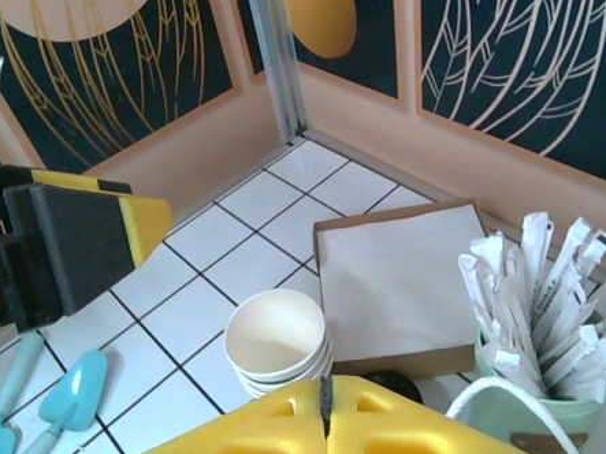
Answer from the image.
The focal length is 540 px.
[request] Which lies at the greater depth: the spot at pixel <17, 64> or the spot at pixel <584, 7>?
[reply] The spot at pixel <17, 64>.
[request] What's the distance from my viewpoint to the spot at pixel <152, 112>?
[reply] 79.0 cm.
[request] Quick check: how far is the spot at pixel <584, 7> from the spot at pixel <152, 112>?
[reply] 57.0 cm.
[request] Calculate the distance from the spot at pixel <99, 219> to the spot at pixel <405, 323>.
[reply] 40.1 cm.
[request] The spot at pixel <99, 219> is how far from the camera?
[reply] 24.5 cm.
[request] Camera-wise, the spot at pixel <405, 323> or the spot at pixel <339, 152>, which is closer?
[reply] The spot at pixel <405, 323>.
